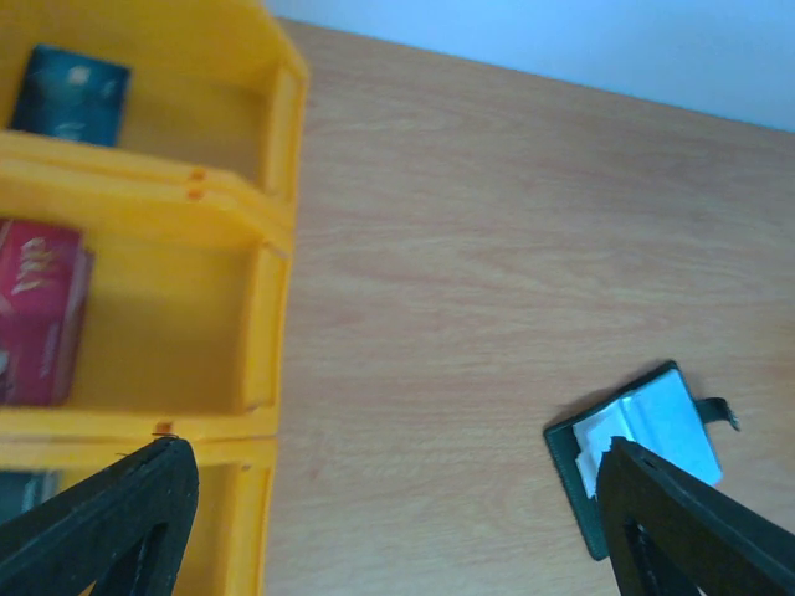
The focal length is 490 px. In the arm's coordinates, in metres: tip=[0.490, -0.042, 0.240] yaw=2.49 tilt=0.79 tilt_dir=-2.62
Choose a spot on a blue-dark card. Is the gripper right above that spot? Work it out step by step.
Blue-dark card: pixel (72, 93)
Spot straight below the gripper: (272, 438)
Error right in the image ≈ -0.133 m
Error up in the image ≈ 0.201 m
Image right, in the arm's axes = (cos(yaw), sin(yaw)) = (cos(2.49), sin(2.49)) = (-0.795, 0.606)
Image up, in the arm's axes = (-sin(yaw), cos(yaw)) = (-0.606, -0.795)
Move = error right × image right + error up × image up = -0.133 × (-0.795, 0.606) + 0.201 × (-0.606, -0.795) = (-0.016, -0.240) m
Target = tip + move = (0.490, -0.042) + (-0.016, -0.240) = (0.474, -0.282) m
Length of the move = √((-0.016)² + (-0.240)²) = 0.241 m
Lined up (within 0.02 m)? 0.241 ≥ 0.02, so no
